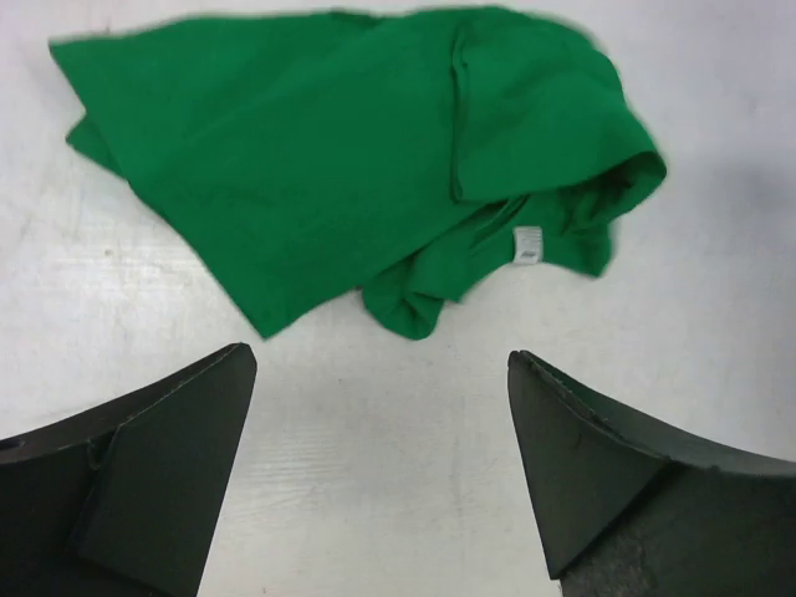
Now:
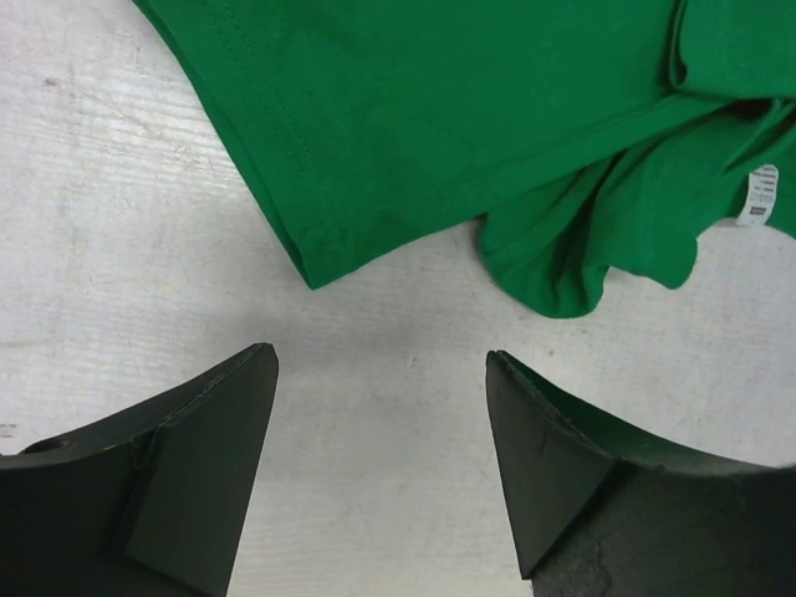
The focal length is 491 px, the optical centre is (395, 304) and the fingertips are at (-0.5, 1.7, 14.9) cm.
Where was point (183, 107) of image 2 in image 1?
[182, 253]
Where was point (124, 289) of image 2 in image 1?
[155, 360]
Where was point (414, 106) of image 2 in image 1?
[309, 228]
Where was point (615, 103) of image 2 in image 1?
[427, 213]
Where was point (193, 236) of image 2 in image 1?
[193, 324]
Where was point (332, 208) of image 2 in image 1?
[269, 290]
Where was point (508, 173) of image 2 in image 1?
[369, 259]
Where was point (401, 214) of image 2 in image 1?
[310, 289]
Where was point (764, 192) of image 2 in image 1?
[531, 242]
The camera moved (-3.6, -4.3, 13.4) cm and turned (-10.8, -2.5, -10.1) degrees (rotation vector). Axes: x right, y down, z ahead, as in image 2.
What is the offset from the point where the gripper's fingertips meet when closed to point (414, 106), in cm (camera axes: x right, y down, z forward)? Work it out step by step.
Match in image 1: (309, 228)
Lens distortion: small
With the camera's turn undone = (309, 228) rotated by (10.8, 2.5, 10.1) degrees = (351, 117)
Disparity in x = 351 - 414 = -63 px
Pixels from centre = 351 - 395 = -44 px
Depth = (focal length * move right - pixels from centre * move ahead) / disparity = (491 * (-3.6) - (-44) * 13.4) / (-63) = (-1767.6 - (-589.6)) / (-63) = -1178 / (-63) = 18.7 cm
Right of the camera = (x - centre x) * depth / focal length = (414 - 395) * 18.7 / 491 = 0.7 cm
Down from the camera = (y - centre y) * depth / focal length = (106 - 304) * 18.7 / 491 = -7.5 cm
Offset = (right, down, depth) - fingertips = (0.7, -7.5, 18.7) - (-0.5, 1.7, 14.9) = (1.2, -9.2, 3.8) cm
Would the fingertips close on that exact spot? no
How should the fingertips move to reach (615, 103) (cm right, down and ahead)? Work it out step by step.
Match in image 1: (427, 213)
Lens distortion: small
With the camera's turn undone = (427, 213) rotated by (10.8, 2.5, 10.1) degrees = (476, 122)
Disparity in x = 476 - 615 = -139 px
Pixels from centre = 476 - 395 = 81 px
Depth = (focal length * move right - pixels from centre * move ahead) / disparity = (491 * (-3.6) - 81 * 13.4) / (-139) = (-1767.6 - 1085.4) / (-139) = -2853 / (-139) = 20.5 cm
Right of the camera = (x - centre x) * depth / focal length = (615 - 395) * 20.5 / 491 = 9.2 cm
Down from the camera = (y - centre y) * depth / focal length = (103 - 304) * 20.5 / 491 = -8.4 cm
Offset = (right, down, depth) - fingertips = (9.2, -8.4, 20.5) - (-0.5, 1.7, 14.9) = (9.7, -10.1, 5.6) cm
Would the fingertips close on that exact spot? no
